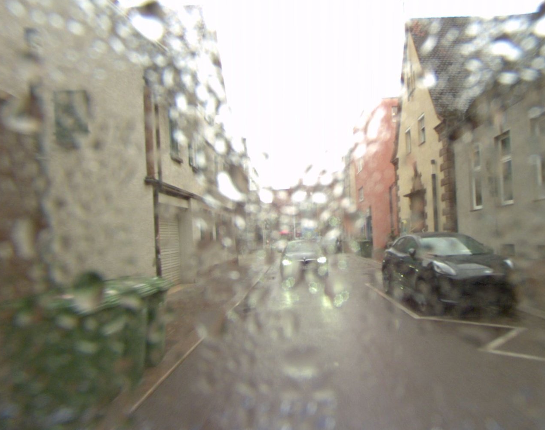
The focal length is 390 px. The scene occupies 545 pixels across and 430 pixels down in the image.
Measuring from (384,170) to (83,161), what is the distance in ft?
77.3

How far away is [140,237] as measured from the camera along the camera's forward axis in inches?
411

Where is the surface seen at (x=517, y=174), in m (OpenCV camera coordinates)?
(7.36, -1.18, 11.28)

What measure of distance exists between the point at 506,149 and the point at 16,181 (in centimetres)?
1321

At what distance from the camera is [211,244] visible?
16.7 meters

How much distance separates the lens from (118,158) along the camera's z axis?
10558 mm

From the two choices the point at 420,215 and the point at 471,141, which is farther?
the point at 420,215

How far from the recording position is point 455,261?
703cm

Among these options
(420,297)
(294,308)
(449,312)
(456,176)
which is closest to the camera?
(449,312)

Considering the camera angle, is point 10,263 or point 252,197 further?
point 252,197

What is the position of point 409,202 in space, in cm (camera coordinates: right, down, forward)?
(773, -65, 2139)

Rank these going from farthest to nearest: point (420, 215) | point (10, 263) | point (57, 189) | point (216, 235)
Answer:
point (420, 215) > point (216, 235) > point (57, 189) > point (10, 263)

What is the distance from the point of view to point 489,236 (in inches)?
516

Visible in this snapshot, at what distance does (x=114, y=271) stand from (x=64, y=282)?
1.30m

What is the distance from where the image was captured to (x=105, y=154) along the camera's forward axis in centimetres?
1056

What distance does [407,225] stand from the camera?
21.4m

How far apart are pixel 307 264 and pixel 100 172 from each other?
8046 mm

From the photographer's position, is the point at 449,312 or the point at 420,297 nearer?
the point at 449,312

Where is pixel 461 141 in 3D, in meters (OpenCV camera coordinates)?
(7.50, -2.86, 15.11)

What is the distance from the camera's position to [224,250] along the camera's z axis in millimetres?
19353

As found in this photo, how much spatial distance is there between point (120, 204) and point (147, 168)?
116 cm

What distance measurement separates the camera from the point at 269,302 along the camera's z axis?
33.5 feet

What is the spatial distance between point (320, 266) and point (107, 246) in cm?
760
